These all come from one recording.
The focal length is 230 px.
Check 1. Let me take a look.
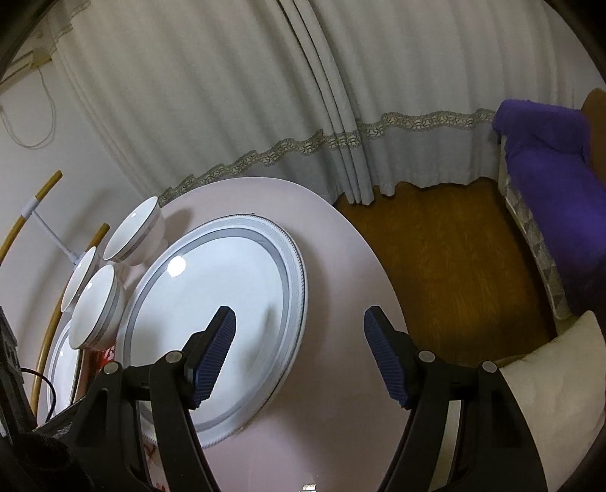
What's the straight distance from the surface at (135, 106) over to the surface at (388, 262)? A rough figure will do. 1478 mm
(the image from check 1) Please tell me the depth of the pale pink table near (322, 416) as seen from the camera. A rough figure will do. 103 mm
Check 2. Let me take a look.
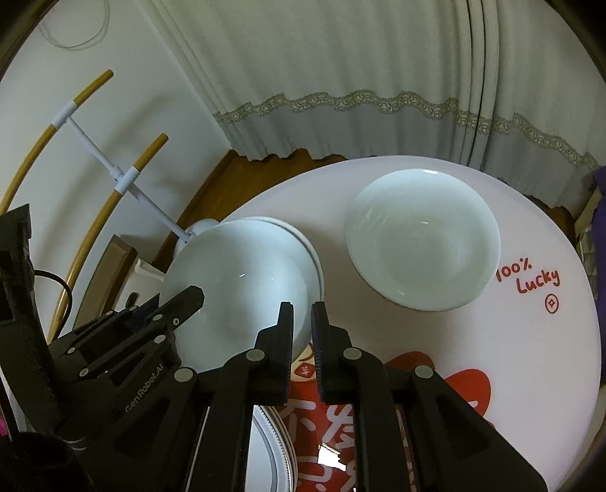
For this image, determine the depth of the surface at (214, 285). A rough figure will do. 169 mm
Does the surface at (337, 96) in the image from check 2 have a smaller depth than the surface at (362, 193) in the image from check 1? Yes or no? yes
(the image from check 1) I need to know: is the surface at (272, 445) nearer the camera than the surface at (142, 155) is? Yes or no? yes
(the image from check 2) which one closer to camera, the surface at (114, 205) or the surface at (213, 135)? the surface at (114, 205)
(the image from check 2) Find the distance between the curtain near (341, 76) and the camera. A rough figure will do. 757 mm
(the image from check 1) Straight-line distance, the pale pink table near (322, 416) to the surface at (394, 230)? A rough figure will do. 1026 mm
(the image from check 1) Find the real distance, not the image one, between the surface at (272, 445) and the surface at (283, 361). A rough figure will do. 55 mm
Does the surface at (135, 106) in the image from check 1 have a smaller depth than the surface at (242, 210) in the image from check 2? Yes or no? no
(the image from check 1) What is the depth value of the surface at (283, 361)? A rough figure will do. 109 mm
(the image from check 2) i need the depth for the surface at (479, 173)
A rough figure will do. 202 mm
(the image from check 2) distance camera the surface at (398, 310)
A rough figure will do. 176 mm
